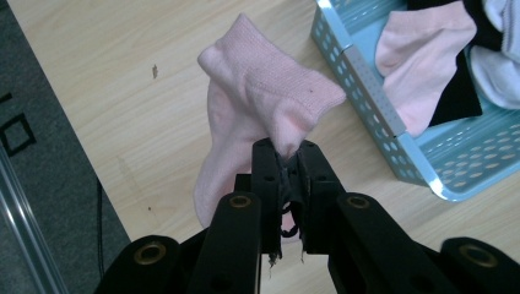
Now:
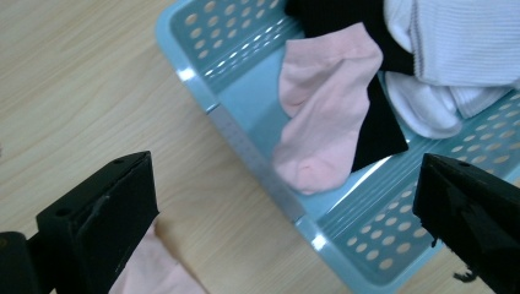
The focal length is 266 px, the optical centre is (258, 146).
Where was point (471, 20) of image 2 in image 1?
out of view
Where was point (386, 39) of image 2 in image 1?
[481, 18]
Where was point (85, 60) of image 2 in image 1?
[225, 11]
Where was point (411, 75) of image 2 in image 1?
[497, 50]
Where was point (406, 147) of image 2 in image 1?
[481, 113]
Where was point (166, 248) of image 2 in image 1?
hidden
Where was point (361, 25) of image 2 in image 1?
[460, 3]
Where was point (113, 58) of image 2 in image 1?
[246, 11]
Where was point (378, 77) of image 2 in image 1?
[464, 51]
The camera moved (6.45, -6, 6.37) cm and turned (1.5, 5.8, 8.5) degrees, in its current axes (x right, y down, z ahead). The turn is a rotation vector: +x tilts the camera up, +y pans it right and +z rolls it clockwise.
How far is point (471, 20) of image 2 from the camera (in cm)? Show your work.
Match in image 1: out of view, so can't triangulate
Estimated depth ≈ 22.2 cm
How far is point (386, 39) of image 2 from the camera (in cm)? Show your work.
Match in image 1: (481, 18)
Lens distortion: small
Corrected for the turn = (481, 18) rotated by (-1.5, -5.8, -8.5) degrees = (418, 8)
Shift in x = 418 - 386 = 32 px
Pixels from centre = 418 - 258 = 160 px
Depth = (focal length × move right - pixels from centre × move ahead) / shift = (266 × 6.45 - 160 × 6.37) / 32 = (1715.7 - 1019.2) / 32 = 696.5 / 32 = 21.8 cm
